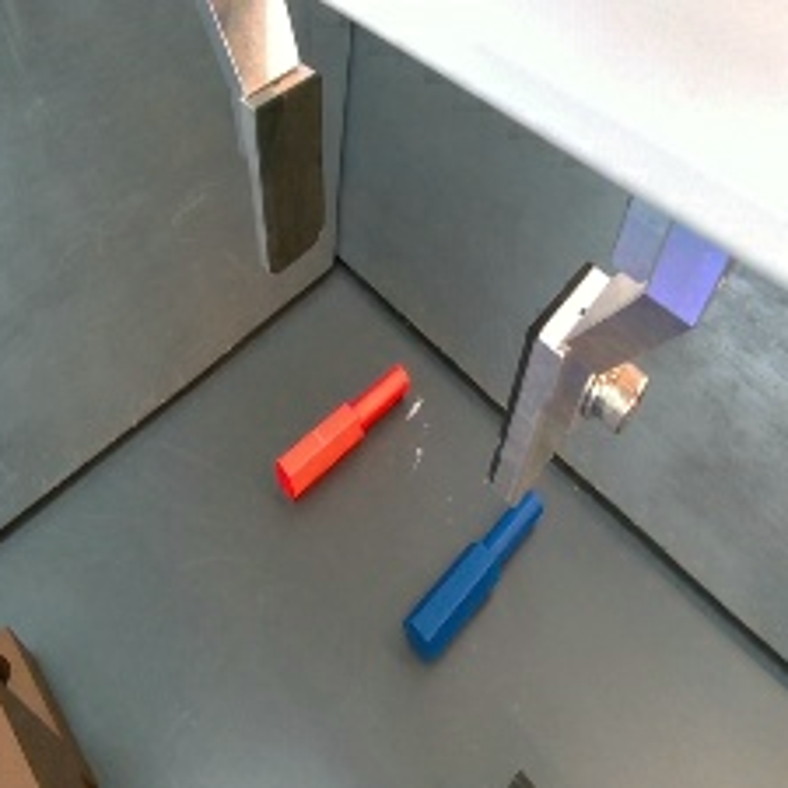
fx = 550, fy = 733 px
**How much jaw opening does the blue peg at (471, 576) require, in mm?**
23 millimeters

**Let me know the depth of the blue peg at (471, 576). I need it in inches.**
12 inches

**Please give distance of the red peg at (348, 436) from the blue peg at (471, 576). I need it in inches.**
4 inches

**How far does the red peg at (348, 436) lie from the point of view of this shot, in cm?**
34 centimeters

